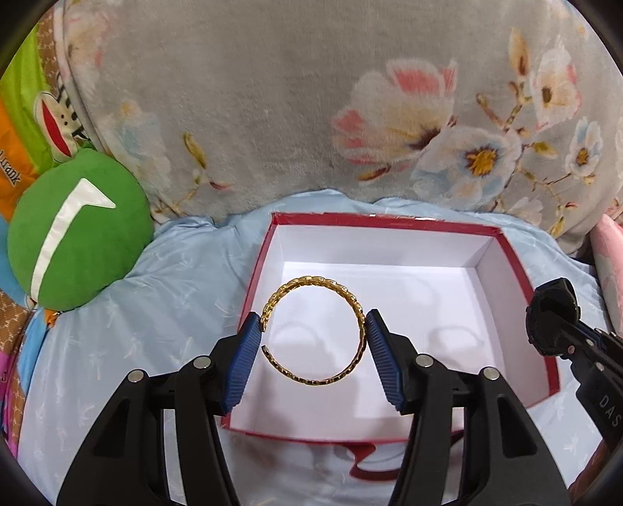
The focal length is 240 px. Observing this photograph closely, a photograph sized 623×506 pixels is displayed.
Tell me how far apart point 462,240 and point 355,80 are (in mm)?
261

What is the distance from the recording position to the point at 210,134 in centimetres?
30.8

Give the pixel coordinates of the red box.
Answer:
(393, 219)

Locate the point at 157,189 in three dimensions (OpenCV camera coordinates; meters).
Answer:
(-0.304, -0.125, 0.393)

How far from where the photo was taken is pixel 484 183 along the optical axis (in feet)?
1.150

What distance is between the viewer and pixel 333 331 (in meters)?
0.278

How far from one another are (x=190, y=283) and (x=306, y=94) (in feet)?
1.041

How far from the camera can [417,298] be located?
0.305 m

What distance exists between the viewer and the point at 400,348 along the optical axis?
0.274ft

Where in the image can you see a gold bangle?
[314,331]

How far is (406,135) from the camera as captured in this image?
302mm

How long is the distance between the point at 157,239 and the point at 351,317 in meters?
0.402

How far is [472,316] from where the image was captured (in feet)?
0.908

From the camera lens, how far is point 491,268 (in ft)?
0.937

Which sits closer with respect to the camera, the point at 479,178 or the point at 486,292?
the point at 486,292

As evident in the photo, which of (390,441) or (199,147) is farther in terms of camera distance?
(199,147)

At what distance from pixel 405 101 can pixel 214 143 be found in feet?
0.933

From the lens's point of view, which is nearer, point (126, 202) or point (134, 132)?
point (134, 132)

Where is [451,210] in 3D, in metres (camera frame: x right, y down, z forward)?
(0.251, -0.076, 0.373)

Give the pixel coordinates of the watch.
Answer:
(550, 323)
